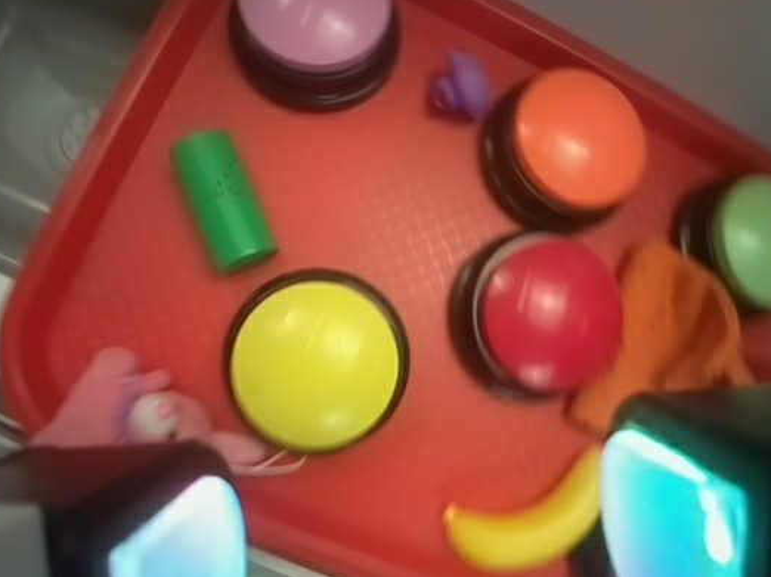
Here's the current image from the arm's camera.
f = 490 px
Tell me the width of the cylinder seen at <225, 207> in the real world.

2.8 cm

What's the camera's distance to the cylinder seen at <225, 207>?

20.7 cm

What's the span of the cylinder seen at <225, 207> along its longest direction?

6.2 cm

